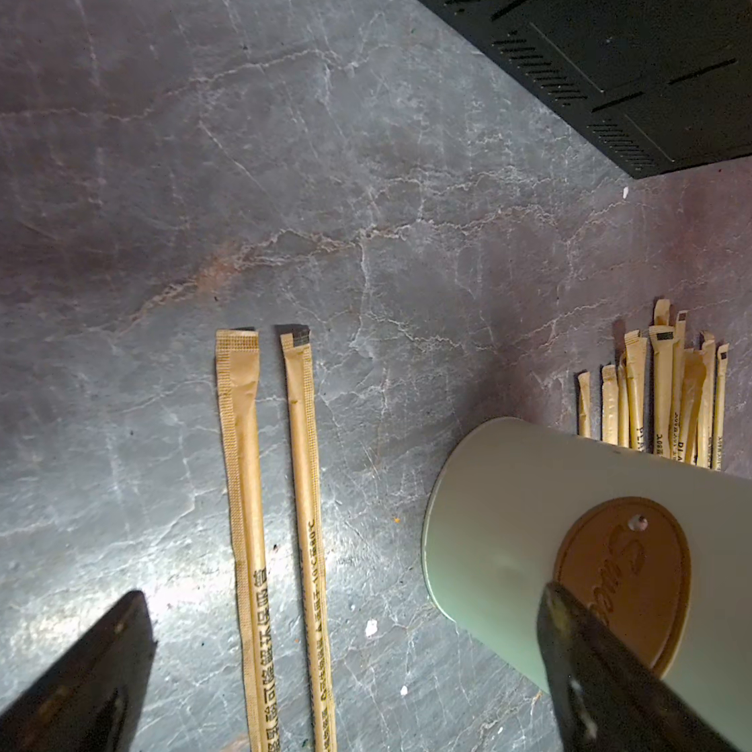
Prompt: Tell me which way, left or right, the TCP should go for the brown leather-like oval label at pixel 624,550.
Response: right

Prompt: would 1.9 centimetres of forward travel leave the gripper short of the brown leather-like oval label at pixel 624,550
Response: yep

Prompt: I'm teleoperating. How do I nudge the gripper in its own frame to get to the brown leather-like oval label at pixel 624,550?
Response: 9.4 centimetres to the right, 3.5 centimetres down and 4.4 centimetres forward

